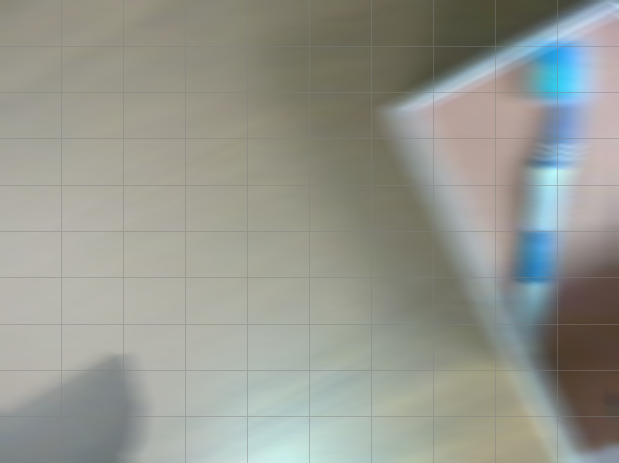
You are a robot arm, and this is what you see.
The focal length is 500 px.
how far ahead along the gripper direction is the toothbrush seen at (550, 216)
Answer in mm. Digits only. 192
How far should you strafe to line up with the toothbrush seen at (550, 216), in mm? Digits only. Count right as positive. 100
